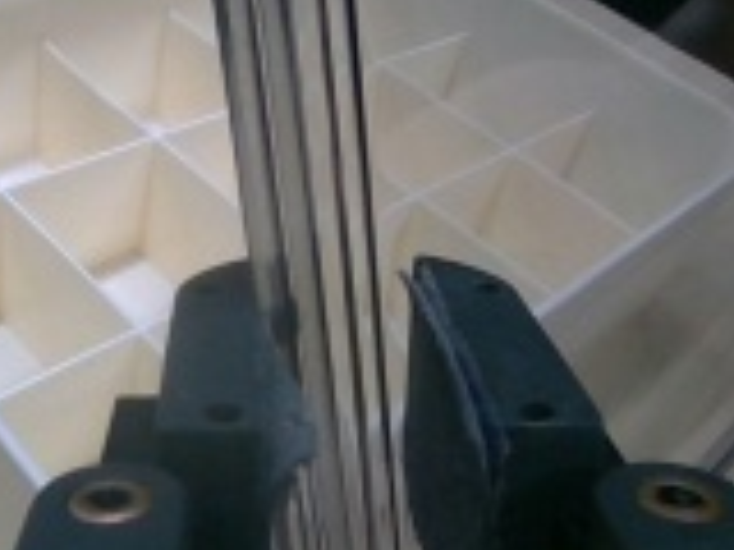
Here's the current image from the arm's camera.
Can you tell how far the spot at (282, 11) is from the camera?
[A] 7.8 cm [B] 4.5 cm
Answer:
[A] 7.8 cm
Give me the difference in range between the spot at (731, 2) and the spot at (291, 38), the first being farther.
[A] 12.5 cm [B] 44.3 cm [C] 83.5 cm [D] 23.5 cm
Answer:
[A] 12.5 cm
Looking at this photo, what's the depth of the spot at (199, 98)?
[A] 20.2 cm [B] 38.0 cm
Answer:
[B] 38.0 cm
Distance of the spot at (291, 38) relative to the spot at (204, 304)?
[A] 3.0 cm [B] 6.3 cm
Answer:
[A] 3.0 cm
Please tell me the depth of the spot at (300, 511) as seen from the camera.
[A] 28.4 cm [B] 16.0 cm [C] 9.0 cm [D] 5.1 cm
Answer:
[C] 9.0 cm
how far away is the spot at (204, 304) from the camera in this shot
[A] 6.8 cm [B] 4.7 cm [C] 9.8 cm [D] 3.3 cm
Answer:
[C] 9.8 cm
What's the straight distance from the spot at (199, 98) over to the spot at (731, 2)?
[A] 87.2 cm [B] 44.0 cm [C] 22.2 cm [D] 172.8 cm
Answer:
[C] 22.2 cm
